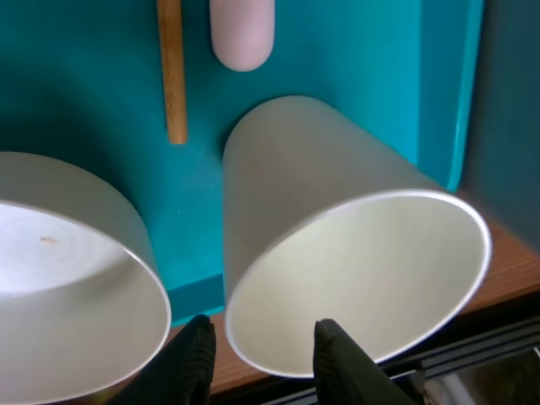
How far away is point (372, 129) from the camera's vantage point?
0.552 ft

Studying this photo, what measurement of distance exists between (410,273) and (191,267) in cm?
11.7

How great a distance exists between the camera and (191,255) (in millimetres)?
193

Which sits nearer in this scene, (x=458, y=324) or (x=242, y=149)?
(x=242, y=149)

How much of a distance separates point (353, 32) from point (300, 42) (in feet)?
0.069

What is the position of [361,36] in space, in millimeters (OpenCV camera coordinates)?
(35, -64, 141)

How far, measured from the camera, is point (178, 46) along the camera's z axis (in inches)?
4.90

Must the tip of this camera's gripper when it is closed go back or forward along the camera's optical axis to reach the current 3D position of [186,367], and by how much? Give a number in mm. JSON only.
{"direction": "back", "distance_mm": 28}

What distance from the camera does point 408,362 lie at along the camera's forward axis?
29.2cm

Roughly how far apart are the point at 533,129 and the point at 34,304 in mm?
235

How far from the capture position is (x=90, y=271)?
7.19 inches

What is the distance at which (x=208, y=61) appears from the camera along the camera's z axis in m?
0.133

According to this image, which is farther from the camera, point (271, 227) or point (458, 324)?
point (458, 324)

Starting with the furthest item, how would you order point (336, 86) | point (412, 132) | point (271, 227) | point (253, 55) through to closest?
1. point (412, 132)
2. point (336, 86)
3. point (253, 55)
4. point (271, 227)

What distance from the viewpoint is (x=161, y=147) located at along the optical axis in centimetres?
15.1

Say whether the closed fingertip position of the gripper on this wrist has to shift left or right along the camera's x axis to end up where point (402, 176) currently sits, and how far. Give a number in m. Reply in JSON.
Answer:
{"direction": "right", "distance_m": 0.034}

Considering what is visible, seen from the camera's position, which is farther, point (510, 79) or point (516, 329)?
point (516, 329)

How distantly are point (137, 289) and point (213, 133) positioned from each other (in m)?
0.085

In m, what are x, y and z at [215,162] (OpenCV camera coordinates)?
(-0.024, -0.017, 0.160)

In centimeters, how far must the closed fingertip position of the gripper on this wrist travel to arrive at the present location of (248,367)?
21.0

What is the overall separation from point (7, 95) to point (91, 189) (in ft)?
0.142

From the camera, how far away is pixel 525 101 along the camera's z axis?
0.133 meters

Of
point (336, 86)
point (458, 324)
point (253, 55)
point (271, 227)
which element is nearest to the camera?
point (271, 227)

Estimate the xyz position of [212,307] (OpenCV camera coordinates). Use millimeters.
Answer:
(-33, 59, 206)

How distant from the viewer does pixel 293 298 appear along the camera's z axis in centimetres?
13.5

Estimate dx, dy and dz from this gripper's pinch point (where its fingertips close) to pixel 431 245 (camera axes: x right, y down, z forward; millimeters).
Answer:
(54, -20, 22)

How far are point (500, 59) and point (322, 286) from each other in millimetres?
109
